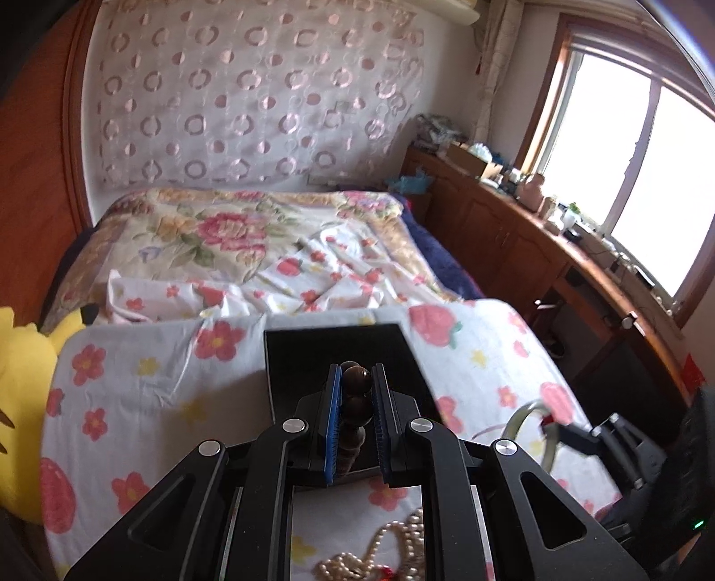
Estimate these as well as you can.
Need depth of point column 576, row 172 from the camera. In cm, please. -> 122.5 centimeters
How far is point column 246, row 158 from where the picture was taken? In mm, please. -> 1584 millimeters
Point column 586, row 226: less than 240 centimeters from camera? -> yes
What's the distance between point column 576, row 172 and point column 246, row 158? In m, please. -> 2.237 meters
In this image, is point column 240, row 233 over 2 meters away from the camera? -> no
